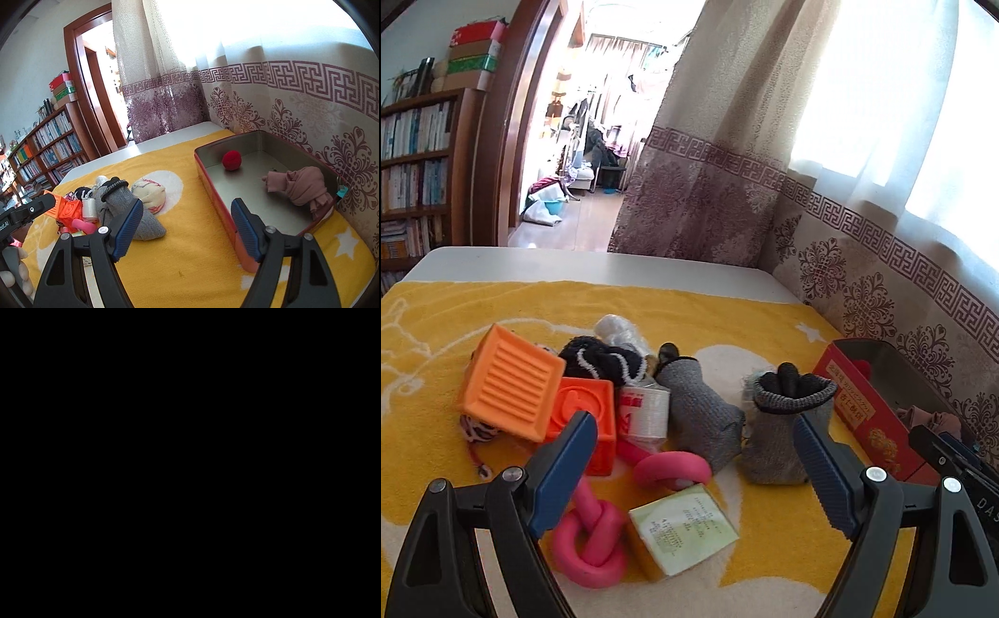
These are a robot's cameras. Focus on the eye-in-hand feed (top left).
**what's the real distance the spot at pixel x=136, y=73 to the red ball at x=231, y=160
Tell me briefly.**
About 0.526 m apart.

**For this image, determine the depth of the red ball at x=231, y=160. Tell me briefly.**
About 0.282 m.

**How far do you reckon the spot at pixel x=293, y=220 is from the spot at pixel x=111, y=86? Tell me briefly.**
~3.191 m

